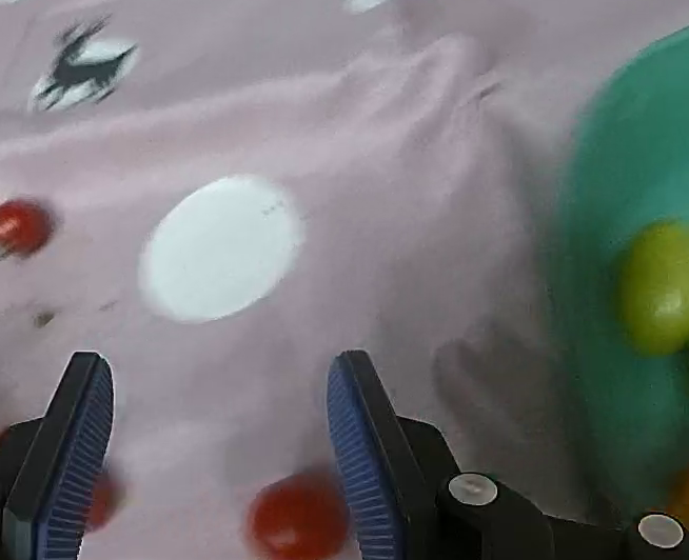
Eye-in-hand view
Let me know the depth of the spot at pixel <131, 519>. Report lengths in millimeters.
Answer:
I'd estimate 209mm.
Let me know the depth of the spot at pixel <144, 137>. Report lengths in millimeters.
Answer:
I'd estimate 283mm.
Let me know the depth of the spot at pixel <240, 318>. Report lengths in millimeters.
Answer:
I'd estimate 250mm.
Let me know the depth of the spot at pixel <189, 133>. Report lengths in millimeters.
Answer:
I'd estimate 283mm.
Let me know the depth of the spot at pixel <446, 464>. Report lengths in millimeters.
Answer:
I'd estimate 93mm.
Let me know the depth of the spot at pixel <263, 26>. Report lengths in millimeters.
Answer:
I'd estimate 338mm.
